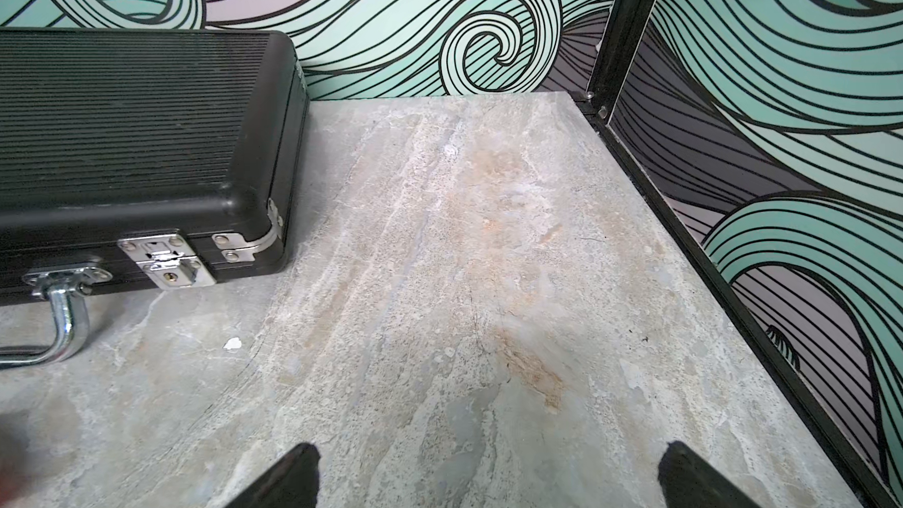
How far is the black case @ (144, 129) from the end of the gripper fingers? Give it in millimeters. No need to be exact. Just the number.

257

